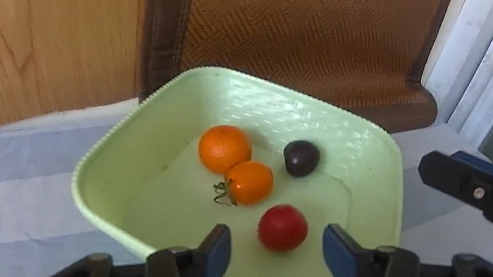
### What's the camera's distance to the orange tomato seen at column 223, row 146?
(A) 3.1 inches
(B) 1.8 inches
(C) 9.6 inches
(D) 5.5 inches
C

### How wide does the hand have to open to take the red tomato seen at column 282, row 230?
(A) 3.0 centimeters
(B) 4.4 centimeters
A

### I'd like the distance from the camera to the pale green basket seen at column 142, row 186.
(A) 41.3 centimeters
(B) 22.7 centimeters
B

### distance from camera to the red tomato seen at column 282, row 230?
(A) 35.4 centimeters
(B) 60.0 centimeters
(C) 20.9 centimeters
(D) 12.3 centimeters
C

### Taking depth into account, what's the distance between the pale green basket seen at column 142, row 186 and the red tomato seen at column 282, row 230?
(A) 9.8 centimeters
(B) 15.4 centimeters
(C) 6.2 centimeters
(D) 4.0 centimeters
A

